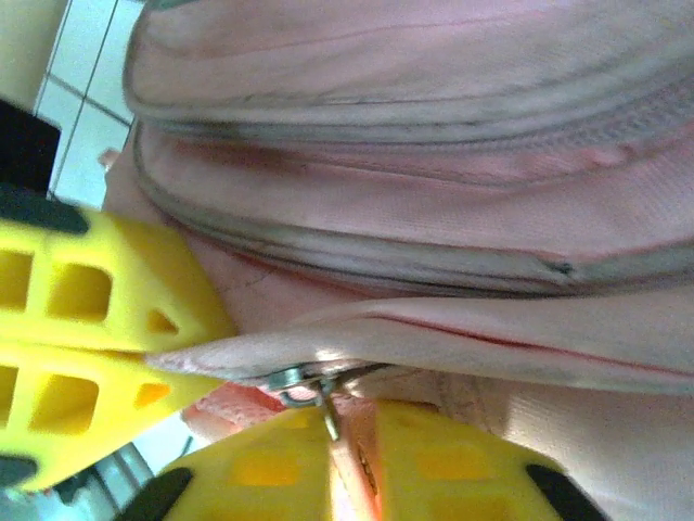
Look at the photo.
[request] Can you measure the point at <125, 284> to the point at <85, 198> in inches? Use a full sentence.
[reply] distance from the point at <125, 284> to the point at <85, 198> is roughly 14 inches
[request] what is distance of the point at <359, 274> to the camera
Use inches. Use a full sentence.
[reply] The camera sees the point at <359, 274> at a depth of 3 inches.
[request] What's the depth of the point at <125, 284> in this frame in inches? Use a full sentence.
[reply] In camera coordinates, the point at <125, 284> has a depth of 3 inches.
[request] depth from camera for the point at <89, 450>
Use inches. Tell me briefly.
[reply] The scene depth at the point at <89, 450> is 3 inches.
[request] How far from the camera would you say the point at <77, 228> is in inches? Use a full sentence.
[reply] The photo places the point at <77, 228> at a depth of 3 inches.
[request] which one closer to camera, the point at <132, 383> or the point at <97, 483>? Use a full sentence.
[reply] Looking at the point at <132, 383> and the point at <97, 483>, what sits nearer the lens is the point at <132, 383>.
